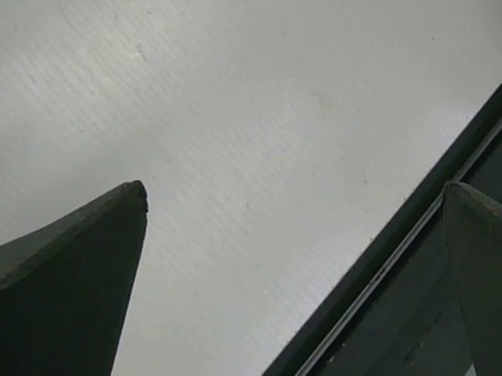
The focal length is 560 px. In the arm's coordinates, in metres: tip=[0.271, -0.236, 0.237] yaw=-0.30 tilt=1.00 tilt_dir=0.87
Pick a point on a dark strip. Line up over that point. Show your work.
Dark strip: at (409, 351)
Where the gripper would land: (107, 158)
Offset right in the image ≈ 0.242 m
Offset up in the image ≈ -0.165 m
Image right, in the arm's axes = (cos(yaw), sin(yaw)) = (cos(-0.30), sin(-0.30)) = (0.955, -0.296)
Image up, in the arm's axes = (-sin(yaw), cos(yaw)) = (0.296, 0.955)
Move = offset right * image right + offset up * image up = 0.242 * (0.955, -0.296) + (-0.165) * (0.296, 0.955) = (0.182, -0.229) m
Target = tip + move = (0.271, -0.236) + (0.182, -0.229) = (0.453, -0.465) m
Distance to move = sqrt(0.182^2 + (-0.229)^2) = 0.293 m
Already lined up (within 0.02 m)? 0.293 >= 0.02, so no
